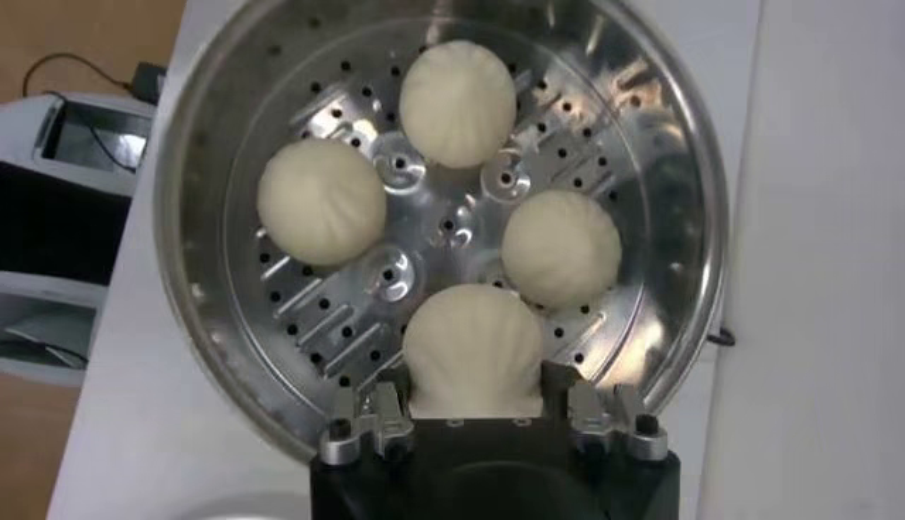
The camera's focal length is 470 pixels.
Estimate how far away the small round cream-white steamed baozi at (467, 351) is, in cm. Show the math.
True span ≈ 6.9 cm
Opposite edges: (405, 352), (542, 350)
Span in pixels = √((542 − 405)² + (352 − 350)²) = 137 px
Distance from the camera = focal length × true span / span in pixels = 470 × 6.9 / 137 = 23.7 cm
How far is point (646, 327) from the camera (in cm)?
27.7
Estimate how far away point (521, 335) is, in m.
0.233
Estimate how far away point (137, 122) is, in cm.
93.5
